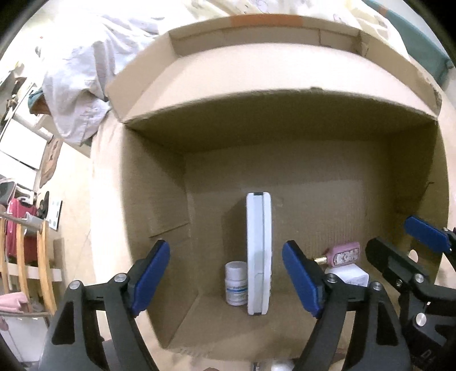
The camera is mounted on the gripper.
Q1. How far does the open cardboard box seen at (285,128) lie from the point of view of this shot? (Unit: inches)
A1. About 5.3 inches.

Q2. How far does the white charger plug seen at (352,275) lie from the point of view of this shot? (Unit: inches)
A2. About 5.2 inches.

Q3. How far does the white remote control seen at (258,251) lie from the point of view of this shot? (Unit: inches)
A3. About 5.6 inches.

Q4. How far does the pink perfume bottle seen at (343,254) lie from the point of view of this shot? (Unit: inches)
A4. About 6.1 inches.

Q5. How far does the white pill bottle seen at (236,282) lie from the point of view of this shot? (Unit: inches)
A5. About 6.5 inches.

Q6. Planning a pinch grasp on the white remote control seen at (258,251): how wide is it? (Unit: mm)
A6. About 22 millimeters across.

